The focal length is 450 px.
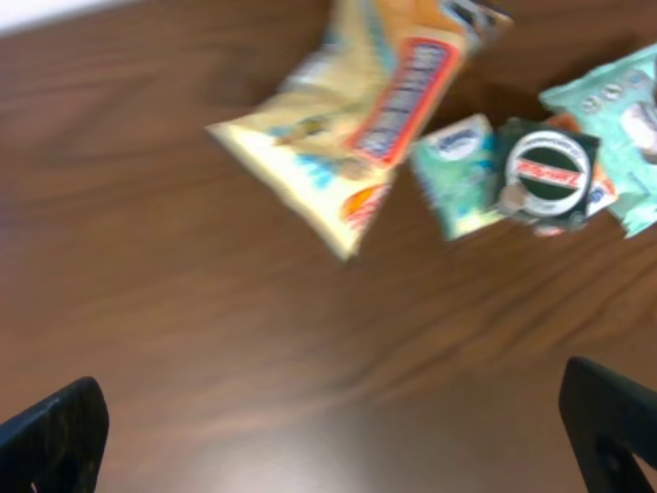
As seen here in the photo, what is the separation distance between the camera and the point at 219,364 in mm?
337

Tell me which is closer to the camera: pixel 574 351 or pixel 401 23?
pixel 401 23

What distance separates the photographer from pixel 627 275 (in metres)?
0.343

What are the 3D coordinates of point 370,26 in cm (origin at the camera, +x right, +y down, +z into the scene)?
(2.9, -15.1, 30.5)

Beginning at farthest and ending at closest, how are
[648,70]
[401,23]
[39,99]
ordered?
1. [39,99]
2. [648,70]
3. [401,23]

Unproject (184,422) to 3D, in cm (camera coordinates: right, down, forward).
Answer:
(-11.0, 13.4, 33.5)

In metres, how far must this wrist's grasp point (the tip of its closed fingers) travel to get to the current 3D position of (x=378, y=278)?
0.250

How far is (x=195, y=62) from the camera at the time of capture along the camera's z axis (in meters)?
0.347

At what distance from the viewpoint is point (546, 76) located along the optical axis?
0.350 m

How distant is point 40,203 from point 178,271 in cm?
12.2

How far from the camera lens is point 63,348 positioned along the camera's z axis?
0.336 meters

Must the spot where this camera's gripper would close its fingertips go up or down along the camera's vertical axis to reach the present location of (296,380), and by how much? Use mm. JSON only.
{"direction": "down", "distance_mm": 67}

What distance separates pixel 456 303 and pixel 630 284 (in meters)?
0.135

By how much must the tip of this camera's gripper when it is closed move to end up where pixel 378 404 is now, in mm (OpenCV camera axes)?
(39, 85, 242)

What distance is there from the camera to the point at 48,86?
1.132ft

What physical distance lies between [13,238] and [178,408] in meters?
0.185

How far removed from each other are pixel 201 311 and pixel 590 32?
0.376 m

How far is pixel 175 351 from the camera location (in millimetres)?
337

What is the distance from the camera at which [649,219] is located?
1.060 feet

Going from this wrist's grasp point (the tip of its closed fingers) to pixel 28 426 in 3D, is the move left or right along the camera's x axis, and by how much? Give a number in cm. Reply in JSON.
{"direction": "left", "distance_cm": 4.8}

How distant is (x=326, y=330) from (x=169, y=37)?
262mm

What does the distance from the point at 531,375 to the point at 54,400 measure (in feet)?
1.105

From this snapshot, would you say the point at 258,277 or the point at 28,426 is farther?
the point at 258,277

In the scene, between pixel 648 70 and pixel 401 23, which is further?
pixel 648 70

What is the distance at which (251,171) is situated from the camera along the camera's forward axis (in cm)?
34.4

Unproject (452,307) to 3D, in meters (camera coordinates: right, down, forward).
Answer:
(0.094, 0.046, 0.341)

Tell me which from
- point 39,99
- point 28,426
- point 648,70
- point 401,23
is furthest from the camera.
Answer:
point 39,99
